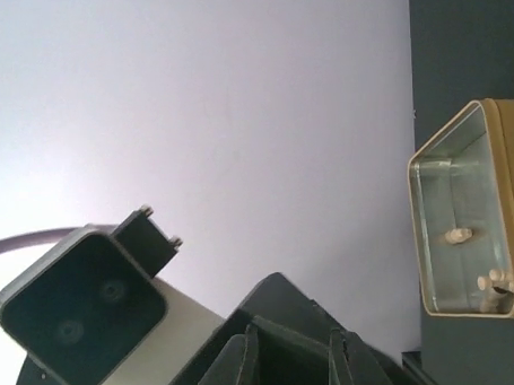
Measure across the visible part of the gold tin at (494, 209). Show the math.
Physical span: about 19.3 cm
Opposite edges: (481, 101), (507, 317)
Apparent span = sqrt((507 - 481)^2 + (317 - 101)^2) = 218 px
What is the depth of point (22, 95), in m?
0.686
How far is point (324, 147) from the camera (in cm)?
72.5
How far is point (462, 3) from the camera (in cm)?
50.1
